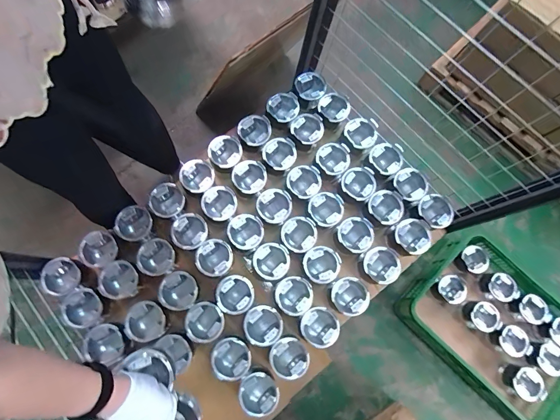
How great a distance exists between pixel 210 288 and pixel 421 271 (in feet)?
2.733

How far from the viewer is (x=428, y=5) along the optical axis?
660 millimetres

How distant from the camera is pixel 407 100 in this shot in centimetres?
87.1

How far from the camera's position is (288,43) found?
1.463 metres

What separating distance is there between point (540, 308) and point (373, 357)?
2.052 ft

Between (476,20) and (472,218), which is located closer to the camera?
(476,20)

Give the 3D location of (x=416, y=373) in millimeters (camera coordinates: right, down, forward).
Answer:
(493, 600, 1226)

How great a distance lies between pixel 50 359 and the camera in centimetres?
35.2

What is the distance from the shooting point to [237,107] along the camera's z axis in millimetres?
1644

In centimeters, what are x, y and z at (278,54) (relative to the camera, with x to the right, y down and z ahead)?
(-1.4, -72.9, 150.1)

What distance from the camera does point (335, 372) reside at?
1204 mm

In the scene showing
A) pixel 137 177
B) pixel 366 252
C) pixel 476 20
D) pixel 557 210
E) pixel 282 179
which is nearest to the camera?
pixel 476 20

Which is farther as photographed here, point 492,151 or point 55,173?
point 492,151

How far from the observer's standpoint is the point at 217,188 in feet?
2.962

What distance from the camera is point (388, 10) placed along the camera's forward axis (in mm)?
732

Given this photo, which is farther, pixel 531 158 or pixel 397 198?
pixel 397 198

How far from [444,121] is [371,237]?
1.125 ft

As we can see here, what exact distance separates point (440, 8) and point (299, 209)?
21.09 inches

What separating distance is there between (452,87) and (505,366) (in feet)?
3.421

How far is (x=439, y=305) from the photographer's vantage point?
4.259 ft

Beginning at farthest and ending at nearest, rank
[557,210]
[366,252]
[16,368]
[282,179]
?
[557,210] > [282,179] > [366,252] > [16,368]

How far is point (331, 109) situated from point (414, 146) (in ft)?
0.899

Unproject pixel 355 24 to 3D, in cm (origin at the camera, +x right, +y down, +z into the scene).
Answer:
(18.8, -46.8, 83.0)
